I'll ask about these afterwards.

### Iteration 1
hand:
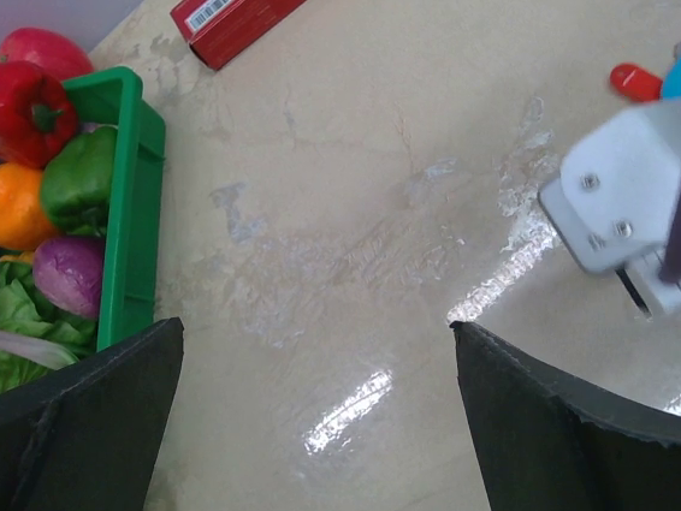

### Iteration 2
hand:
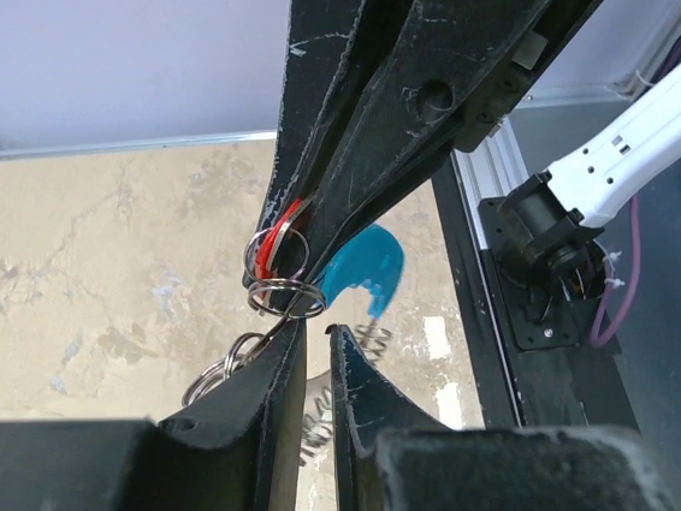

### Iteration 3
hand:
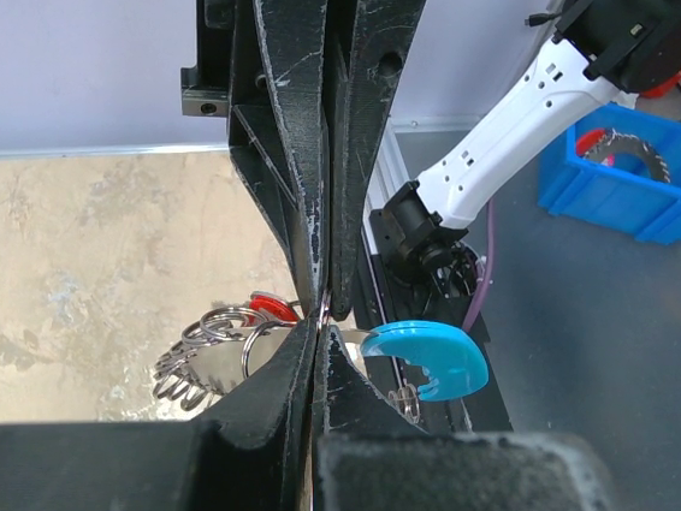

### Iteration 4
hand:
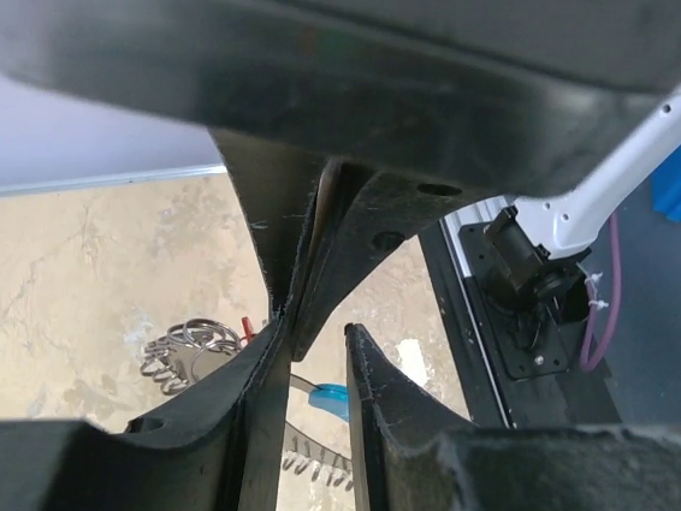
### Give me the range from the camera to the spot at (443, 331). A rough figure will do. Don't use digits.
fifty-three centimetres

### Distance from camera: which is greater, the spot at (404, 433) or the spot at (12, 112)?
the spot at (12, 112)

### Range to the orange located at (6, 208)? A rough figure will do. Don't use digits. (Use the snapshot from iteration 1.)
thirty-eight centimetres

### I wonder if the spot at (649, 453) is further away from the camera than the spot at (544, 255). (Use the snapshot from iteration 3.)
nope

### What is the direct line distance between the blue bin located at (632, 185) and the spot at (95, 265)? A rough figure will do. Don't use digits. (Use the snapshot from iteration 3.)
seventy-one centimetres

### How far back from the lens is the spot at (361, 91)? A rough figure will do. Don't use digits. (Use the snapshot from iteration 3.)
fourteen centimetres

